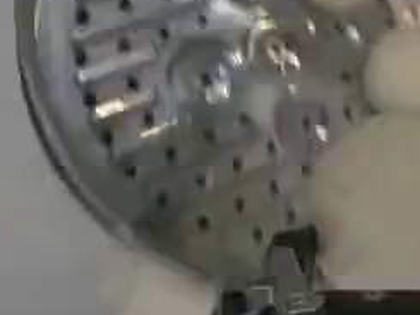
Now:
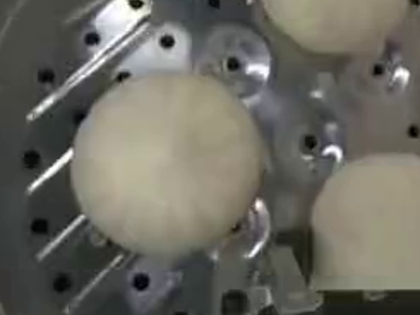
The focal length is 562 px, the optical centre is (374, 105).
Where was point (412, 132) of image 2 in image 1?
[344, 77]
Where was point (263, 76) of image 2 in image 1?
out of view
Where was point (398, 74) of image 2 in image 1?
[353, 36]
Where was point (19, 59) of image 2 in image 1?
out of view
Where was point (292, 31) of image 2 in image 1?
out of view
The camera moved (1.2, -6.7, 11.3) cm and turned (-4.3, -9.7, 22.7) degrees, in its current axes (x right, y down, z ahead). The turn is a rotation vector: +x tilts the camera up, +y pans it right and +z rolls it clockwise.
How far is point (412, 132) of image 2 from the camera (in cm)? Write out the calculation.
In image 1: (344, 77)
Lens distortion: small
Without the rotation = (344, 77) rotated by (4.3, 9.7, -22.7) degrees = (420, 30)
Shift in y = 30 - 132 = -102 px
Pixels from centre = 30 - 105 = -75 px
Depth = (focal length * move down - pixels from centre * move ahead) / shift = (562 * (-6.7) - (-75) * 11.3) / (-102) = (-3765.4 - (-847.5)) / (-102) = -2917.9 / (-102) = 28.6 cm
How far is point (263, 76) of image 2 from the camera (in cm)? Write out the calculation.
In image 1: out of view, so can't triangulate
Depth ≈ 26.5 cm
